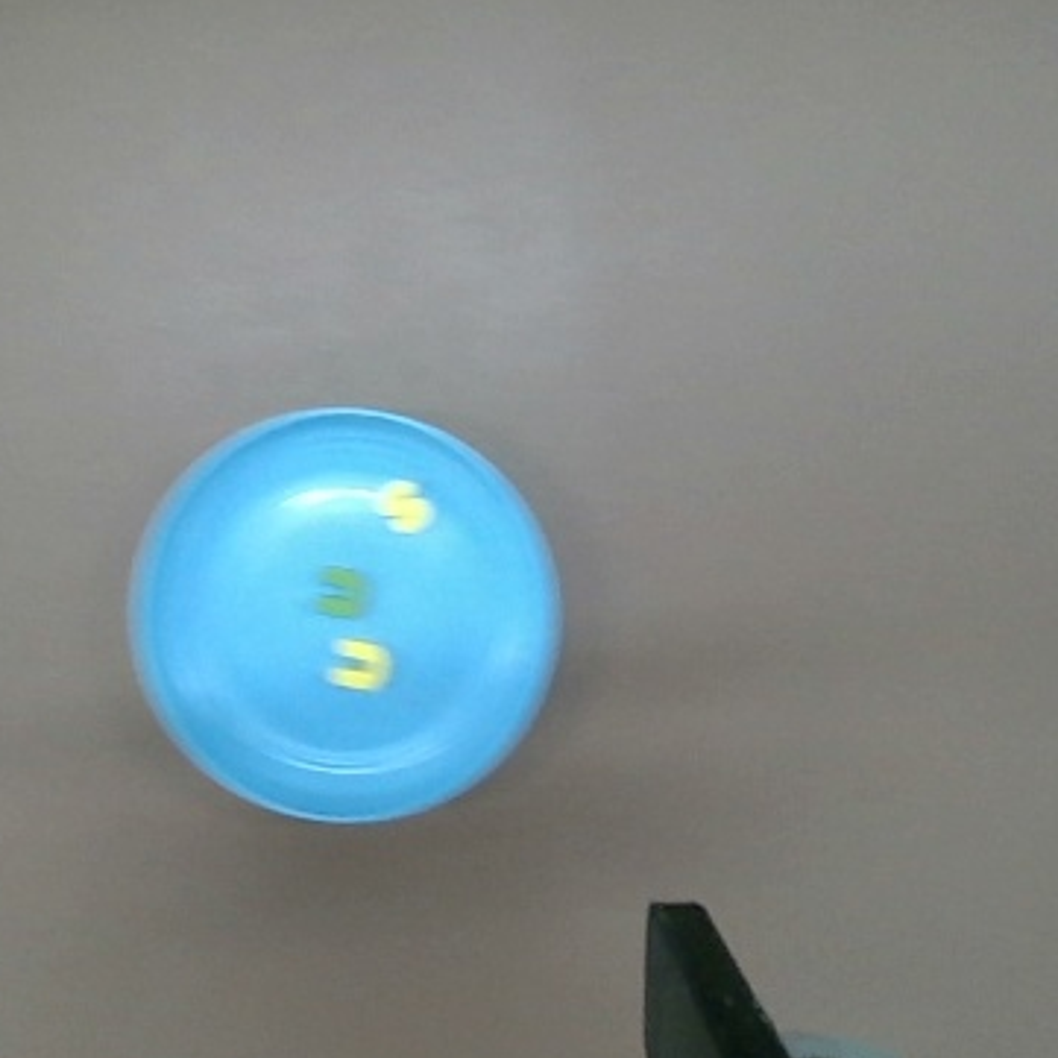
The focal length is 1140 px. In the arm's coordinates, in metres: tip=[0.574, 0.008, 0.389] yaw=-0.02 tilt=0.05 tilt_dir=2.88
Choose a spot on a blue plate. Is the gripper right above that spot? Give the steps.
Blue plate: at (341, 587)
Where the gripper would land: (403, 565)
Offset right in the picture ≈ -0.031 m
Offset up in the picture ≈ -0.011 m
Picture right, in the arm's axes = (cos(yaw), sin(yaw)) = (cos(-0.02), sin(-0.02)) = (1.000, -0.020)
Picture up, in the arm's axes = (-sin(yaw), cos(yaw)) = (0.020, 1.000)
Move = offset right * picture right + offset up * picture up = -0.031 * (1.000, -0.020) + (-0.011) * (0.020, 1.000) = (-0.031, -0.010) m
New position = tip + move = (0.574, 0.008) + (-0.031, -0.010) = (0.543, -0.002) m
Distance to move = sqrt((-0.031)^2 + (-0.010)^2) = 0.033 m
Lined up (within 0.02 m)? 0.033 >= 0.02, so no
